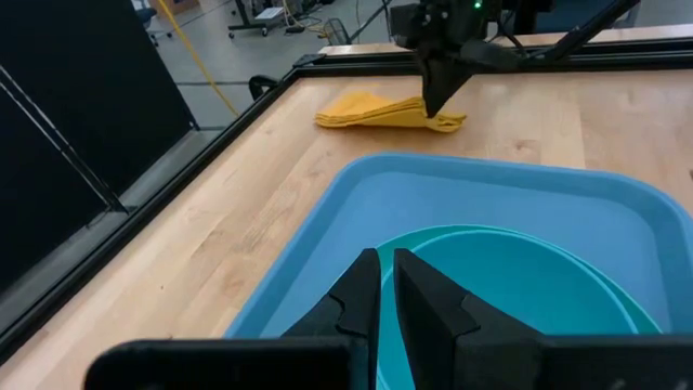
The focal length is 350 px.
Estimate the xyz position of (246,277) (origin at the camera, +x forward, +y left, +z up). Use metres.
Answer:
(0.384, 0.113, -0.087)

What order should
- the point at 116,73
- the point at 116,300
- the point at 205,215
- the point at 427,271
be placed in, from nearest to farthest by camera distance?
1. the point at 427,271
2. the point at 116,300
3. the point at 205,215
4. the point at 116,73

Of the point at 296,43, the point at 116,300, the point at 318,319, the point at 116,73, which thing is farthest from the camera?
the point at 296,43

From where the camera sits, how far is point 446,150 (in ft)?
1.592

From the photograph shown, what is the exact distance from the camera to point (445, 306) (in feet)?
0.226

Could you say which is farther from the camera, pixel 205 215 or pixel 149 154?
pixel 149 154

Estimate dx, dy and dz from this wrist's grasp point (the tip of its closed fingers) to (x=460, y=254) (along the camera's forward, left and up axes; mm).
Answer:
(163, -76, -24)

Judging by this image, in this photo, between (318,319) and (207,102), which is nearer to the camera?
(318,319)

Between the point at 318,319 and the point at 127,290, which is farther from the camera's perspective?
the point at 127,290

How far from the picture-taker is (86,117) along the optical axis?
1.975m

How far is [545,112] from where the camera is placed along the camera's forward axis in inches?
20.02

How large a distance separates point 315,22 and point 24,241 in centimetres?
347.1

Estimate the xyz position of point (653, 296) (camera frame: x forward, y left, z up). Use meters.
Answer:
(0.284, -0.249, -0.080)

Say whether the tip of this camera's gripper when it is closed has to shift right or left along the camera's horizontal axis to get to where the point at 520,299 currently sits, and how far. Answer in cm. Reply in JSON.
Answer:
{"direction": "right", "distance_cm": 11.9}

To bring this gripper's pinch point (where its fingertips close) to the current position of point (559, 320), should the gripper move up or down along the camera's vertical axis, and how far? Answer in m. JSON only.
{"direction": "down", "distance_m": 0.065}

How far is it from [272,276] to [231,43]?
447.2 centimetres

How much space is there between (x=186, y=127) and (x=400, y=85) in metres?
2.445

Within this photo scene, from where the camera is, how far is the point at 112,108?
2114 millimetres

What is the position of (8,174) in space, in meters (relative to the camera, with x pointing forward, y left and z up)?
(1.665, 1.637, 0.114)

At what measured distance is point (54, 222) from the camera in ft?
6.079

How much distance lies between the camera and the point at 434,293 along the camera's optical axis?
7.5 centimetres

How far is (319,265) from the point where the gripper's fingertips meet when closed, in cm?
27.3

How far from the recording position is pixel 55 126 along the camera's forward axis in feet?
5.999

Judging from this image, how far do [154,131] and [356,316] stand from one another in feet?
8.986

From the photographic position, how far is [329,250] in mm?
388

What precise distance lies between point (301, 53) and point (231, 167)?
319.1 cm

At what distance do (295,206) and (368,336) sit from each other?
406 millimetres
